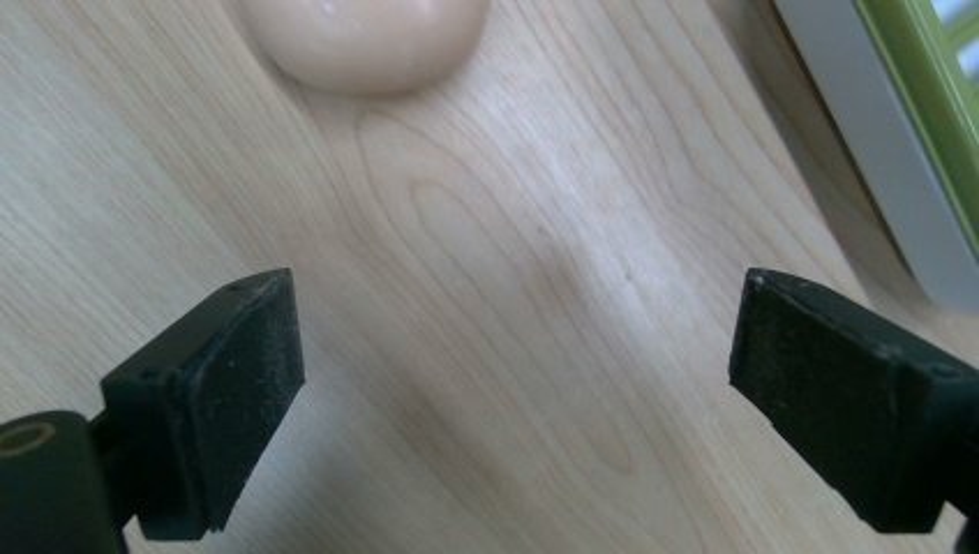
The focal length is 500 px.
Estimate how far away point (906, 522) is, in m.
0.065
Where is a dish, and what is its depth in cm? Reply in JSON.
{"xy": [887, 139], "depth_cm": 11.9}
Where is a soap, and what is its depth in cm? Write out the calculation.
Location: (356, 40)
Endpoints: (264, 47), (474, 47)
Apparent span = 474 − 264 = 210 px
True span ≈ 4.8 cm
Depth = focal length × true span / apparent span = 500 × 4.8 / 210 = 11.4 cm
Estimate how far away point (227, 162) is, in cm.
12.2
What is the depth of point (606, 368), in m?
0.143
